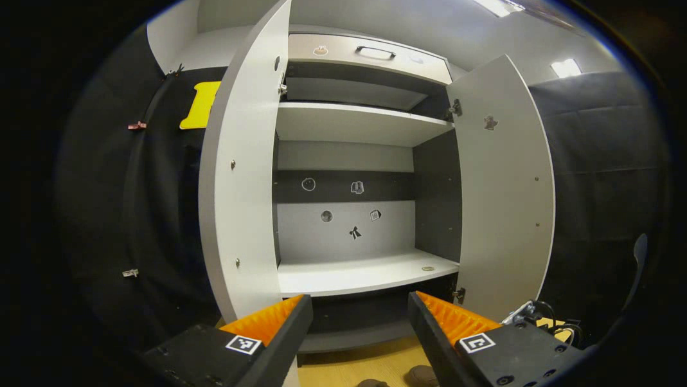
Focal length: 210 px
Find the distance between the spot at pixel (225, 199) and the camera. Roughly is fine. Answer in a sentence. The distance between the lens and the spot at pixel (225, 199) is 158 mm.
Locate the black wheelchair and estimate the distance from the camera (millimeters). I'd need a view that shows the black wheelchair, and this one doesn't.
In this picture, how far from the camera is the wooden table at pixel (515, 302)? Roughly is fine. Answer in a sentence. There isn't a wooden table in this view.
